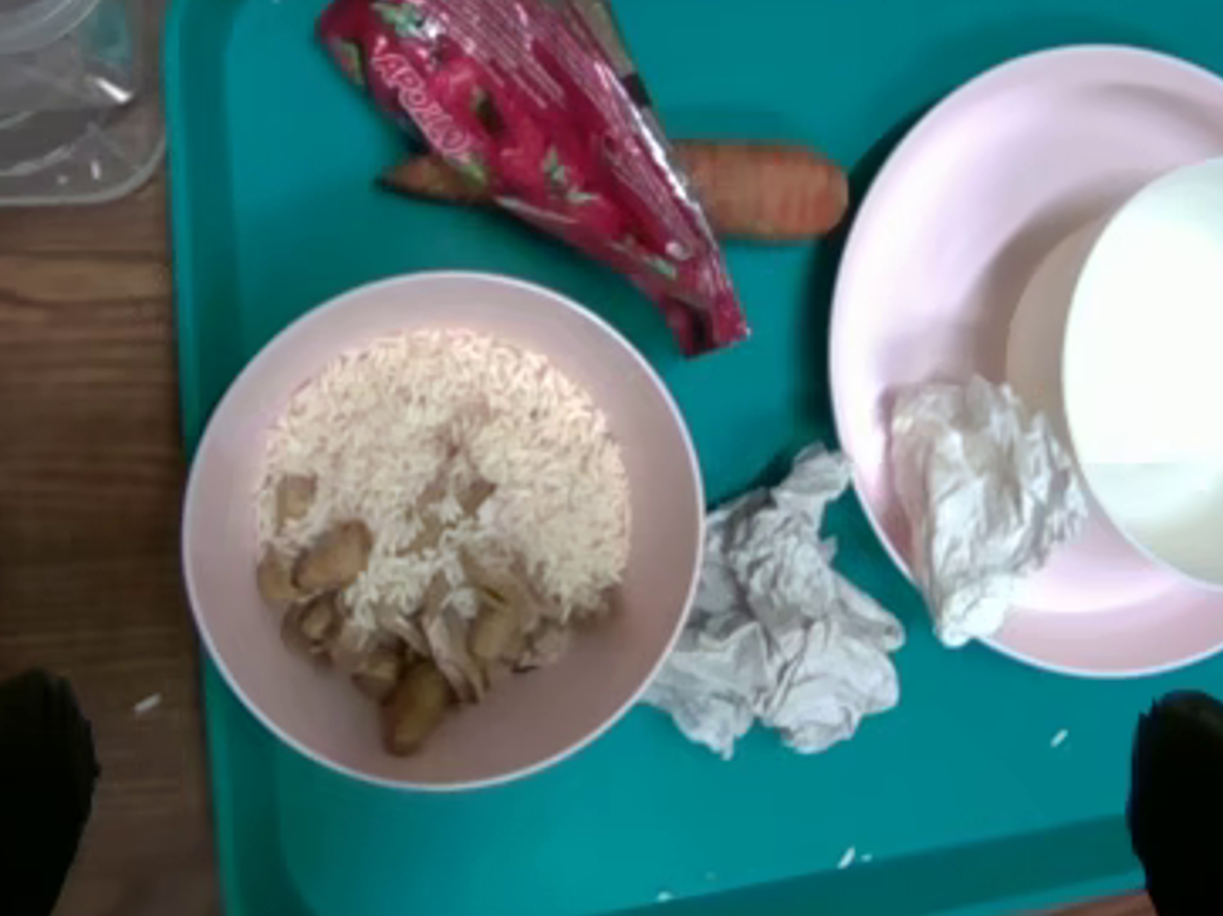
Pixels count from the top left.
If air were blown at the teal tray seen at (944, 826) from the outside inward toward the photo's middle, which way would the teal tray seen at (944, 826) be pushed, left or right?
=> left
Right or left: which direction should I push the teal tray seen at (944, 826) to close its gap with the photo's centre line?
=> left
